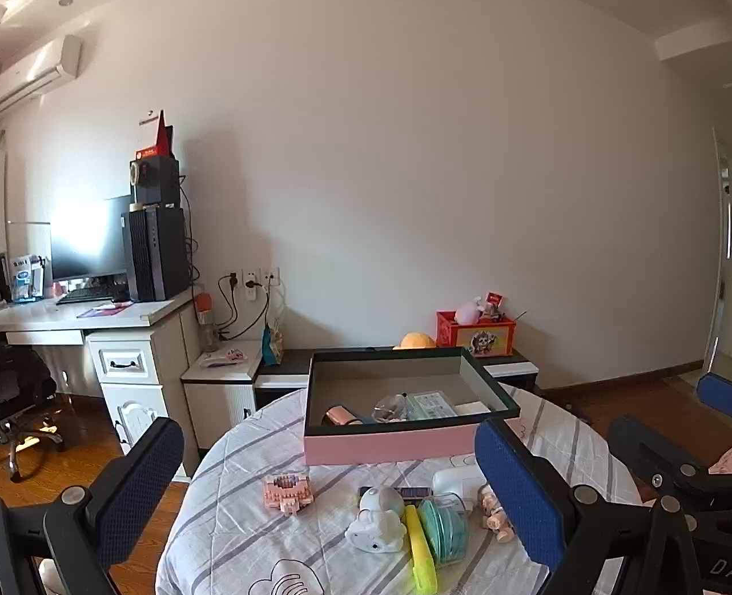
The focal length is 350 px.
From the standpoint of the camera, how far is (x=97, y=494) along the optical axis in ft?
0.179

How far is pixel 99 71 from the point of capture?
123.4cm

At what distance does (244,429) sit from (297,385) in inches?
33.13

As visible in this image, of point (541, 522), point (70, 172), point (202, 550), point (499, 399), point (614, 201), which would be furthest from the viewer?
point (614, 201)

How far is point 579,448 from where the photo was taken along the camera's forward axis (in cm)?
39.2

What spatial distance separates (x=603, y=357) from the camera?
1870 mm

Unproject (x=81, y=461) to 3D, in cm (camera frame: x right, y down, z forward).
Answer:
(-135.9, 78.4, 114.2)

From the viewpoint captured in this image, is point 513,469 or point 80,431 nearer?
point 513,469

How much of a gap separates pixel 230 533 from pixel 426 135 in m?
1.662

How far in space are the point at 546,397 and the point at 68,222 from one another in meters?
2.755

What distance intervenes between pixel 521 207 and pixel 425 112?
2.187 feet

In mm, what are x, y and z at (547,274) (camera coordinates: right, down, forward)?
(985, -132, 1717)

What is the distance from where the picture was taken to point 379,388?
59.6 cm

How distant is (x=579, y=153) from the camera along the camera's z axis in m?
1.619

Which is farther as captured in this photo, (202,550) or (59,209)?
(59,209)

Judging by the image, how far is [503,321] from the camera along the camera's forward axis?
1.553m

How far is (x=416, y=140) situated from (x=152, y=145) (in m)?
1.163

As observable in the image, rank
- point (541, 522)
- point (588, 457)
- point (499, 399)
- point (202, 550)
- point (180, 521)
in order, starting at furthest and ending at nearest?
point (499, 399)
point (588, 457)
point (180, 521)
point (202, 550)
point (541, 522)

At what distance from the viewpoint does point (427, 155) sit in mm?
1545

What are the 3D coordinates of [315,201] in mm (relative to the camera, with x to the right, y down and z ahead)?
(-220, -433, 1526)

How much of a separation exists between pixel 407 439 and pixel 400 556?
0.518 ft

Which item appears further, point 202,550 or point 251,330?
point 251,330

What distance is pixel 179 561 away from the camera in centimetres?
22.9
